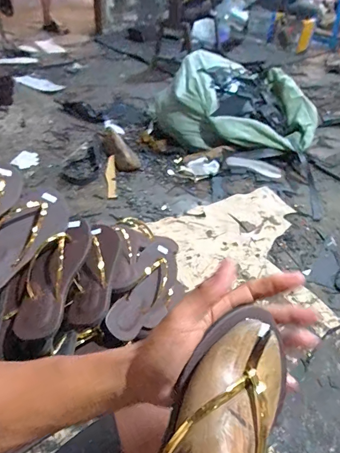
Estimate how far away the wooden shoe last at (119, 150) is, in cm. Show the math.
Edges: (105, 130), (138, 170)
True span ≈ 19.6 cm
Span in the image = √((138 − 105)² + (170 − 130)²) = 52 px
Focal length ≈ 350 px
Depth = focal length × true span ÷ span in the image = 350 × 19.6 ÷ 52 = 131.9 cm
